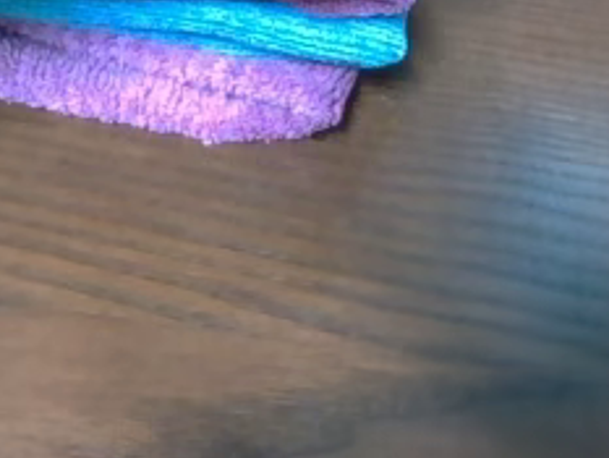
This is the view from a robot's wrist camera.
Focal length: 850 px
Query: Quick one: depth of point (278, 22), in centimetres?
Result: 21.4
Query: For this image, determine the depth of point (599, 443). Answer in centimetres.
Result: 19.3
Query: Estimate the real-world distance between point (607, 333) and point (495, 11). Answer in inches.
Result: 4.2
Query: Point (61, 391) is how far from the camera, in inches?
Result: 8.1
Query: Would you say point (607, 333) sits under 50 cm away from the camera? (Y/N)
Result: Y
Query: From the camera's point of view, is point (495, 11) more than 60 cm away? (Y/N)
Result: N
